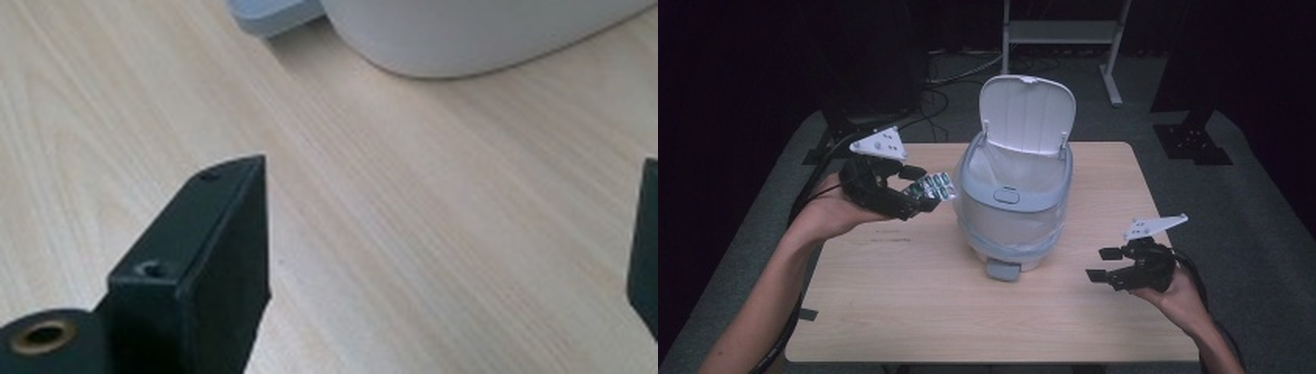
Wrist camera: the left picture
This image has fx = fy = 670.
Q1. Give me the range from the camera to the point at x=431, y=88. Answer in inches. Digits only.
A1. 9.5

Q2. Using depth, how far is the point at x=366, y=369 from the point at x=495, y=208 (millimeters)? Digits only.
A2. 65

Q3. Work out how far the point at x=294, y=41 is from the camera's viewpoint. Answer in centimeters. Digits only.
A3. 26.8

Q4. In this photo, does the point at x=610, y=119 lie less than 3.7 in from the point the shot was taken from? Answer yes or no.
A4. No.

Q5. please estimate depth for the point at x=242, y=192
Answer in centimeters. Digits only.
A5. 8.9

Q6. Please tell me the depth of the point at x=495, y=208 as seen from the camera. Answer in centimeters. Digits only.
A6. 21.5

